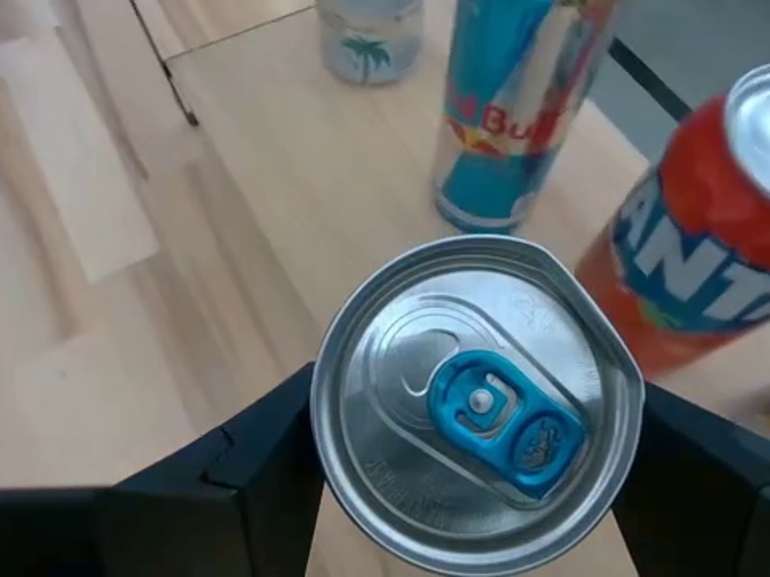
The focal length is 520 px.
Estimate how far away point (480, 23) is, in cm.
16.1
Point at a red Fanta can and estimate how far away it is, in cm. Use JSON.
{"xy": [741, 241], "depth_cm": 13.6}
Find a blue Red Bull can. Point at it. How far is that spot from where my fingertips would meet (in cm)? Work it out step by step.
Where the fingertips would meet: pixel (467, 379), depth ≈ 10.9 cm
Blue Red Bull can: pixel (517, 112), depth ≈ 18.3 cm
Ahead = object depth − fingertip depth = 18.3 − 10.9 = 7.4 cm
Right of the fingertips ≈ 2.5 cm
Down from the fingertips ≈ -8.1 cm
Distance = √(ahead² + right² + down²) = √(7.4² + 2.5² + (-8.1)²) = 11.3 cm
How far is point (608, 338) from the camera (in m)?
0.086
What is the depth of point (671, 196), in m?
0.151
